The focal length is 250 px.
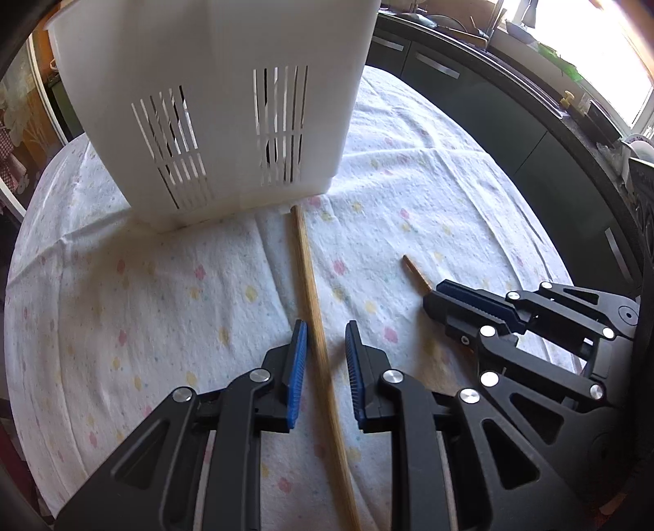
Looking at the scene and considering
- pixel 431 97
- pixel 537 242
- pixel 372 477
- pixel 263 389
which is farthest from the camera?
pixel 431 97

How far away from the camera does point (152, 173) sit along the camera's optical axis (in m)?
0.101

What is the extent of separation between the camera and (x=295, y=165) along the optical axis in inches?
5.40

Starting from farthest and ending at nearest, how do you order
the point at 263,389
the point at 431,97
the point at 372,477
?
the point at 431,97 → the point at 372,477 → the point at 263,389

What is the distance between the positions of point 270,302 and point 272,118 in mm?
96

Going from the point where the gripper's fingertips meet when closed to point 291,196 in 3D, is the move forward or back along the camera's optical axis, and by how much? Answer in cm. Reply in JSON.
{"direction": "forward", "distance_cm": 3.1}

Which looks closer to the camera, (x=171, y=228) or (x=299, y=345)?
(x=299, y=345)

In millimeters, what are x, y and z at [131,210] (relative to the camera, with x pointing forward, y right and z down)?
(149, -149, -44)

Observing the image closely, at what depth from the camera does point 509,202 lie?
20.6 centimetres

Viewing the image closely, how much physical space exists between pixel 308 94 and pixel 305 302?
0.350 ft

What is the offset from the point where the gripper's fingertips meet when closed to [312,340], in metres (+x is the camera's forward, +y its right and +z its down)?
(-0.002, -0.006, 0.003)

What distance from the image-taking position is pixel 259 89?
0.085 m

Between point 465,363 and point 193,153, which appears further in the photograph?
point 465,363

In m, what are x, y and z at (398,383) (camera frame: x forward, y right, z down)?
(0.075, 0.025, 0.039)

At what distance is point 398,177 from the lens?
7.52 inches

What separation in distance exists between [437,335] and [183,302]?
151 millimetres

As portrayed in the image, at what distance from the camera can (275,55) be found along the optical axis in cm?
7.2

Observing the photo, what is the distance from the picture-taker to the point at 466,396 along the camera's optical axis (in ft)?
0.215

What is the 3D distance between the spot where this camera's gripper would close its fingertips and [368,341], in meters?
0.024

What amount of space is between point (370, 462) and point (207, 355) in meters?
0.104

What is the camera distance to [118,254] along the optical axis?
0.133 meters

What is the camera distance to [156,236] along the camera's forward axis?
0.143 meters

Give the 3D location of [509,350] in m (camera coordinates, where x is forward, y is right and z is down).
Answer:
(0.081, 0.078, 0.035)

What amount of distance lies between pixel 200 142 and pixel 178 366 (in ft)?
0.378

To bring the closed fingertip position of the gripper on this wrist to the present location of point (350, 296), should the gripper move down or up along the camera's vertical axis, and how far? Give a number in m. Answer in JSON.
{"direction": "up", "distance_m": 0.019}

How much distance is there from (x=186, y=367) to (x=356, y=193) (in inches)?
6.17

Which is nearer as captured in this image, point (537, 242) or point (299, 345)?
point (299, 345)
